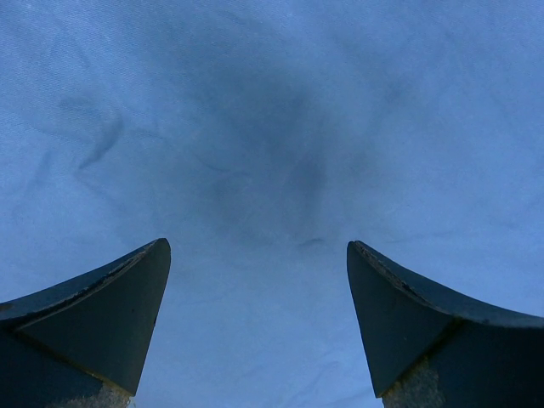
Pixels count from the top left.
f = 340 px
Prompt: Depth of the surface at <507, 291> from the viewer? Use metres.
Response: 0.246 metres

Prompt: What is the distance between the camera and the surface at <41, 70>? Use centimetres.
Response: 16.0 centimetres

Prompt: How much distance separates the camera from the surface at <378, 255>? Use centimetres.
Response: 12.0 centimetres

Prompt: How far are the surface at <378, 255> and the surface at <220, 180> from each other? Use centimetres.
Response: 10.4 centimetres

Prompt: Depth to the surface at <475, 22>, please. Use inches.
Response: 6.4 inches

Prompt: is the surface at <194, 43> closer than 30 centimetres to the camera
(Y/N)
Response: Y

